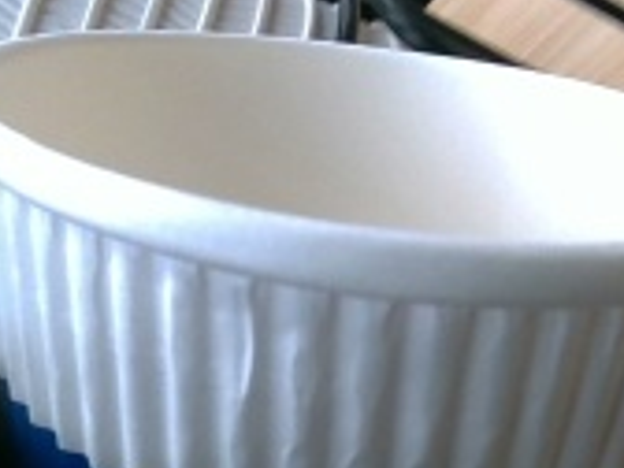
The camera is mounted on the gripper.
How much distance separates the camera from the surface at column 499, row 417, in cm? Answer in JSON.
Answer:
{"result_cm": 5.2}
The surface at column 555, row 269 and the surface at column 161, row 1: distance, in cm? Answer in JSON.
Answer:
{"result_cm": 19.5}
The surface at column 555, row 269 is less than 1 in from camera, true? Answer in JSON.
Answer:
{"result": false}
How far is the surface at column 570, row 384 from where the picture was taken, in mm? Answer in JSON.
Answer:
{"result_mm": 52}
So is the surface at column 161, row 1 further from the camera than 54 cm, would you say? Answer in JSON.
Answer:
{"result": false}
